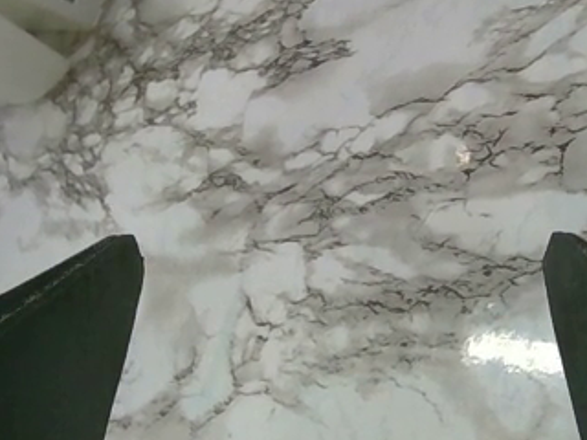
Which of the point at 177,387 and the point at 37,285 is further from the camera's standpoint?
the point at 177,387

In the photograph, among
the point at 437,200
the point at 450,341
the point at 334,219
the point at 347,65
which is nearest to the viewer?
the point at 450,341

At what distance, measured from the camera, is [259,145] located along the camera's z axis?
391 mm

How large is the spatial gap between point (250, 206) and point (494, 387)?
171mm

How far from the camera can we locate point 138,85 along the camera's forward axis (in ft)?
1.665

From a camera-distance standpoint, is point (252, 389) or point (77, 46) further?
point (77, 46)

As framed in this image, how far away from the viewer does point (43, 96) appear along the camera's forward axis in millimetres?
611

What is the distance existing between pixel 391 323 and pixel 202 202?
15.6 centimetres

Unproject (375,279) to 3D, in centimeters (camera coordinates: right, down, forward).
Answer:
(3.5, 2.5, 30.8)

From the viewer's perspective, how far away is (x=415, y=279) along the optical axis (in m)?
0.293

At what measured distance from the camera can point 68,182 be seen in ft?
1.736

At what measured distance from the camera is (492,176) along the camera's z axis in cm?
28.2

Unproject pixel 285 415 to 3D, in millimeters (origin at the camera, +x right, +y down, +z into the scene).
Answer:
(-3, 83, 319)

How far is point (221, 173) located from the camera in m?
0.407

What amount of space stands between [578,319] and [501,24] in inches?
8.23

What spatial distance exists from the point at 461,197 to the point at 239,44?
8.04 inches

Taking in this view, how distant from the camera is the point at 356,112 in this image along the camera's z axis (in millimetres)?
348

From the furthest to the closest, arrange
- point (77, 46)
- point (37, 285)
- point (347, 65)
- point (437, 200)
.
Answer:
point (77, 46) → point (347, 65) → point (437, 200) → point (37, 285)

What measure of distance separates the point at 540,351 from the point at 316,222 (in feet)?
0.425

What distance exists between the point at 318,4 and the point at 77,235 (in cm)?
22.5

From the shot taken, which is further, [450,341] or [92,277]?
[450,341]

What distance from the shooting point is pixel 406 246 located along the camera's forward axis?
11.87 inches

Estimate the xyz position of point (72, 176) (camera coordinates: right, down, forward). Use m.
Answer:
(-0.156, -0.032, 0.528)
